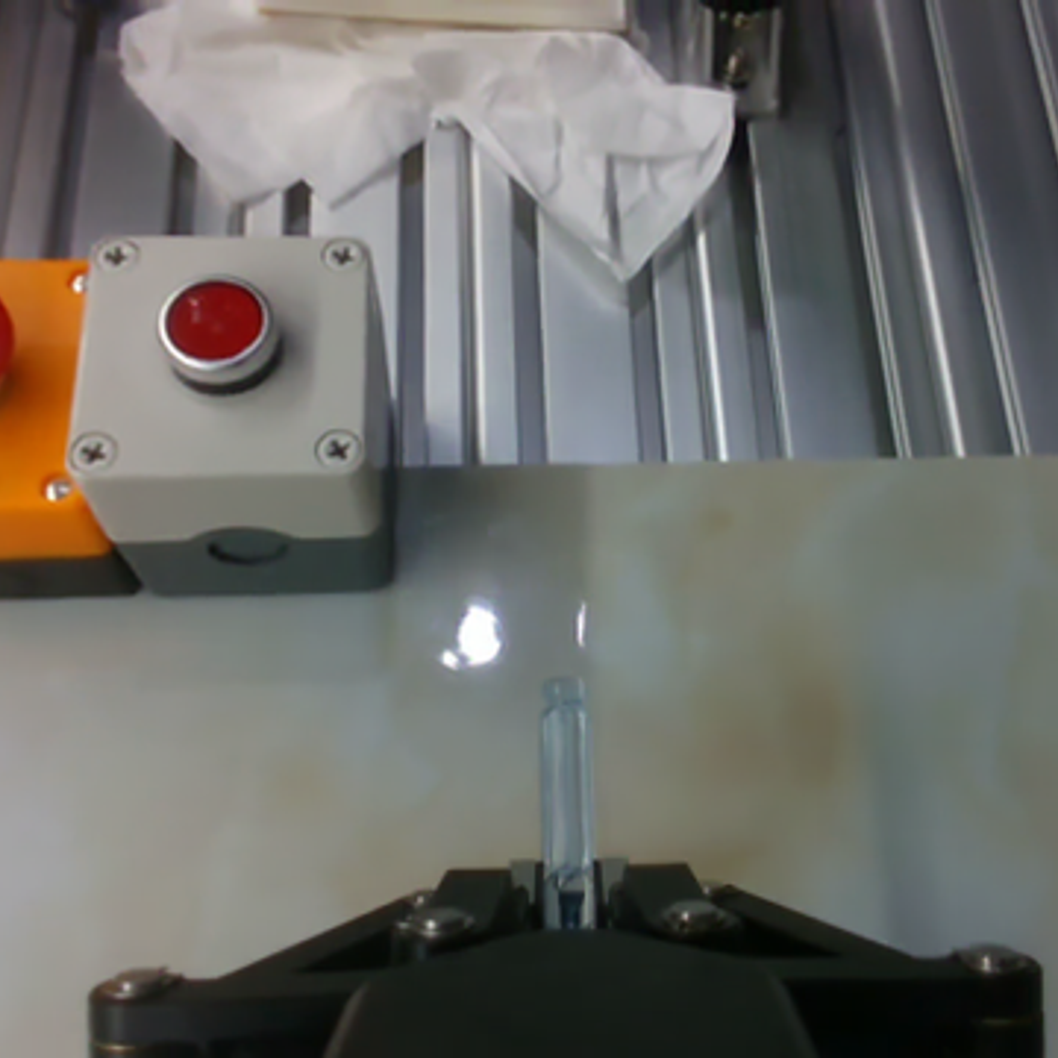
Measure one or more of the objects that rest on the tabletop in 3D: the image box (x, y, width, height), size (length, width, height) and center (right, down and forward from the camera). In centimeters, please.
gray push button box: [68, 238, 326, 359], [7.6, 7.5, 8.4], [-7.7, -2.7, 38.7] cm

